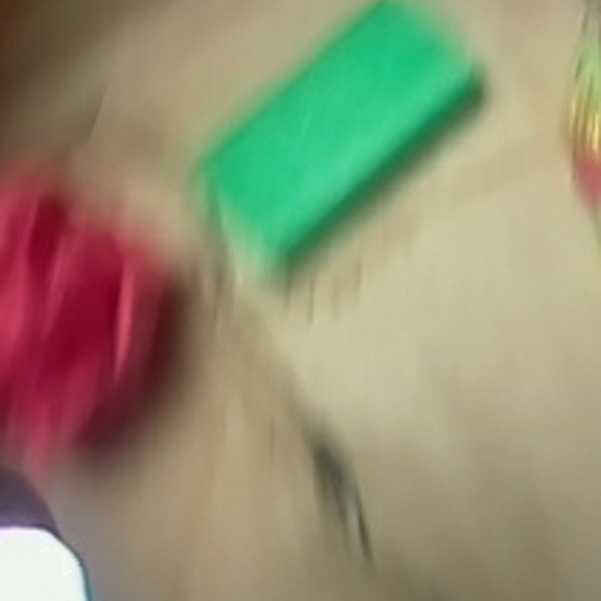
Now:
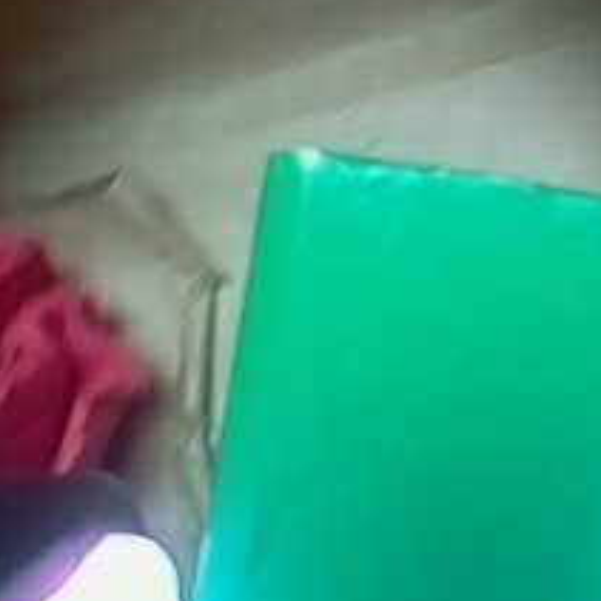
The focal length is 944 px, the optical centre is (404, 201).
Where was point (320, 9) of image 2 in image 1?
out of view
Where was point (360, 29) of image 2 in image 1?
out of view
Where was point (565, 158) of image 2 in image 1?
out of view
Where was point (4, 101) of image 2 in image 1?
out of view
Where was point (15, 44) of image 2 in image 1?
out of view
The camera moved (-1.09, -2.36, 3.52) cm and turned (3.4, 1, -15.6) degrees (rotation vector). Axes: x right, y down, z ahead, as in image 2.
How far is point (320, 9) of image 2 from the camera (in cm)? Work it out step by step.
Same point in image 1: out of view, so can't triangulate
Estimated depth ~ 18.9 cm
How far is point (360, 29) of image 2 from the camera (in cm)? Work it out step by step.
Same point in image 1: out of view, so can't triangulate
Estimated depth ~ 18.9 cm
